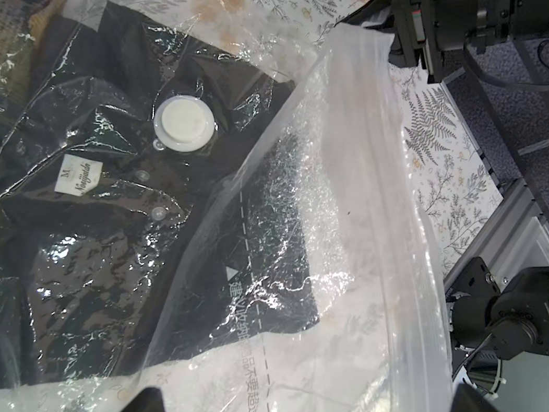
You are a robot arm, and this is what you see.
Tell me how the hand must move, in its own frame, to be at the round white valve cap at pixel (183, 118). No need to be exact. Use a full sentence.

The displacement from the fingertips to the round white valve cap at pixel (183, 118) in the end-effector frame is 11 cm left, 0 cm up and 27 cm forward.

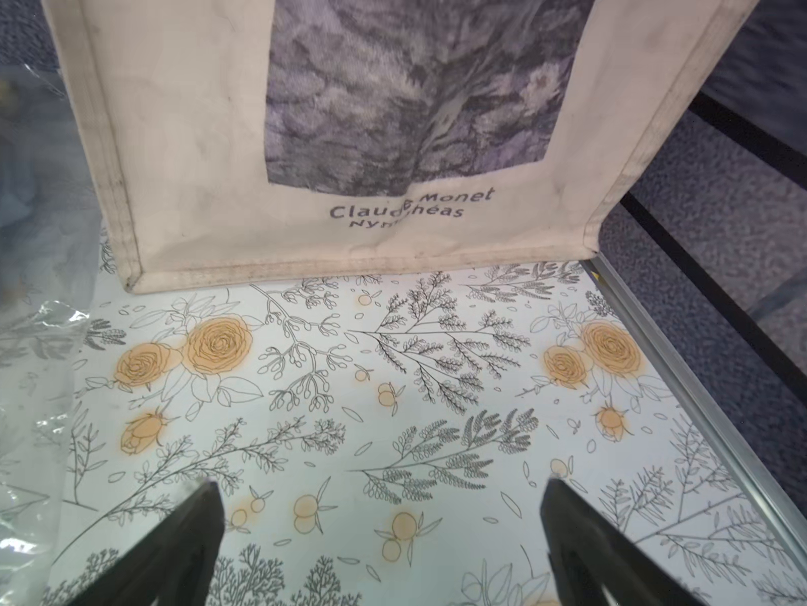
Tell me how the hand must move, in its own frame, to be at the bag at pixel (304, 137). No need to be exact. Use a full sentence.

The displacement from the fingertips to the bag at pixel (304, 137) in the end-effector frame is 4 cm left, 8 cm up and 12 cm forward.

